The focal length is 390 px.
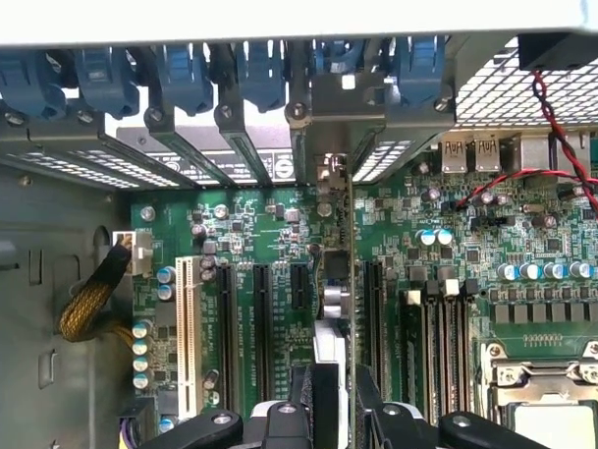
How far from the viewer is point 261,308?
212 mm

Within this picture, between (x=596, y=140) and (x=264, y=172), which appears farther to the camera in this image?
(x=596, y=140)

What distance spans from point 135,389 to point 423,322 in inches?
6.76

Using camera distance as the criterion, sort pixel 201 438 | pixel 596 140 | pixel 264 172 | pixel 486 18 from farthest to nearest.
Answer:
1. pixel 596 140
2. pixel 264 172
3. pixel 201 438
4. pixel 486 18

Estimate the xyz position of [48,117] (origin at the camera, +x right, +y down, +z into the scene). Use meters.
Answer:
(-0.070, -0.030, 0.108)

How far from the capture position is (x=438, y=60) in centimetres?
9.6

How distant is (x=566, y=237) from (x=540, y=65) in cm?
16.3

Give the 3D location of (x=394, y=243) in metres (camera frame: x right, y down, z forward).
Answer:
(0.054, 0.011, 0.219)

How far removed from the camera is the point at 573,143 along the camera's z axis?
0.19 metres

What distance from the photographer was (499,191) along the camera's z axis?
0.713 feet

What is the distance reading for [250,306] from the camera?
218mm

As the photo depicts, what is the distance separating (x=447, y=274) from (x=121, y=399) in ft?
0.64

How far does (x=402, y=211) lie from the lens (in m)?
0.22

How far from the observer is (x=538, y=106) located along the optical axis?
0.16 m

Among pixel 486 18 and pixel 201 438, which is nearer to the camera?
pixel 486 18

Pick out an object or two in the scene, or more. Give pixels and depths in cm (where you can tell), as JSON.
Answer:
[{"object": "mobo", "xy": [271, 238], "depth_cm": 22.0}, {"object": "gpu", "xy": [352, 286]}]

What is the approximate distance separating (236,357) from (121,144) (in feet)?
0.45

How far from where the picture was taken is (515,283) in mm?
216
